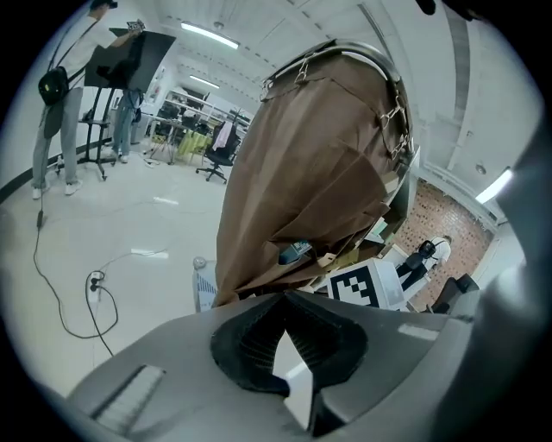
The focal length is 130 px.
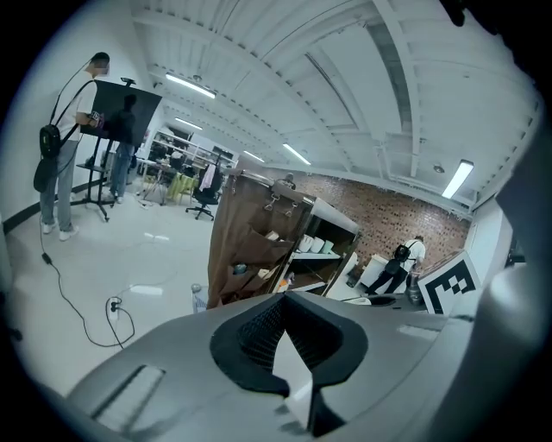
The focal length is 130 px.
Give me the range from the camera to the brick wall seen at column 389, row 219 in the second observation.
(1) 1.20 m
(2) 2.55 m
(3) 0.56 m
2
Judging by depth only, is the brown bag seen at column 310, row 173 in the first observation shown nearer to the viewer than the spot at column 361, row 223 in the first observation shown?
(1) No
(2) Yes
2
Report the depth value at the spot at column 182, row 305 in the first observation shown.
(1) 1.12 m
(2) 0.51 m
2
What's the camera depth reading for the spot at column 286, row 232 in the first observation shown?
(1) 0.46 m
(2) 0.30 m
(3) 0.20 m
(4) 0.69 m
3
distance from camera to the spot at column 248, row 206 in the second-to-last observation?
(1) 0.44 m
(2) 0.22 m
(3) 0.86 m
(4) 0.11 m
2
